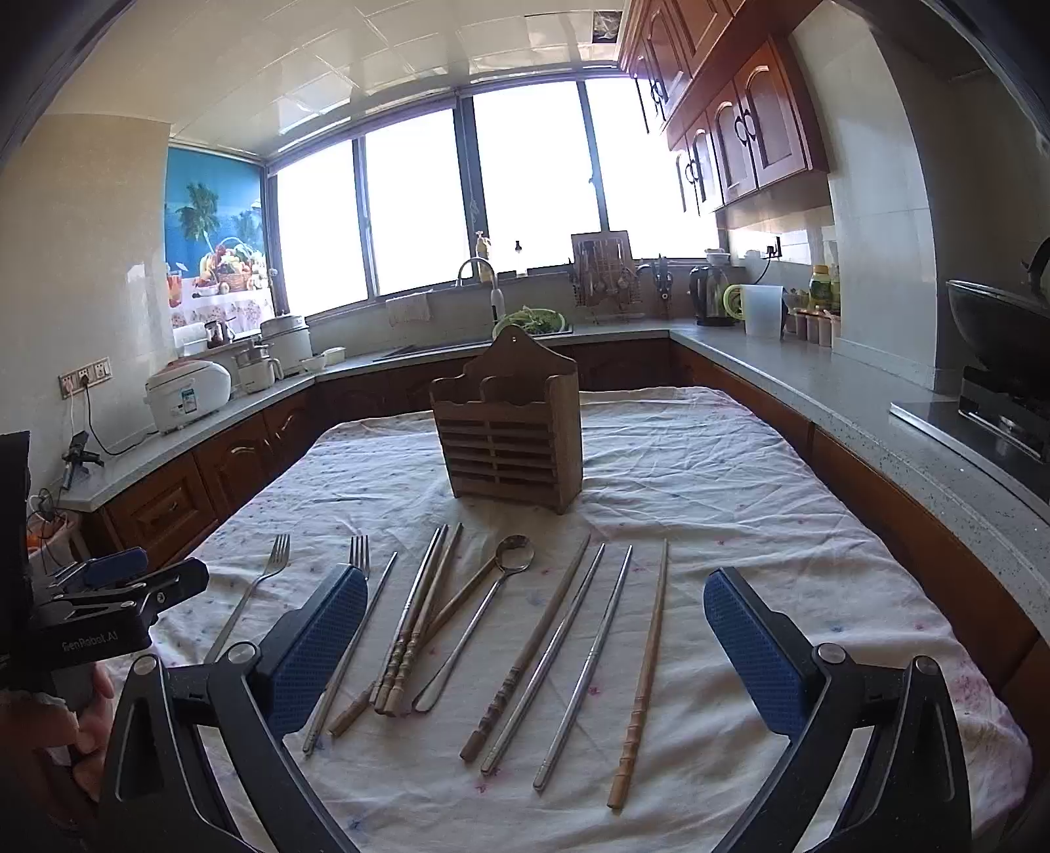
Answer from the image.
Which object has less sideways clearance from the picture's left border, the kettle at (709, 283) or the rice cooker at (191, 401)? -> The rice cooker
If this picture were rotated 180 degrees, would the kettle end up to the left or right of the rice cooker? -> Left
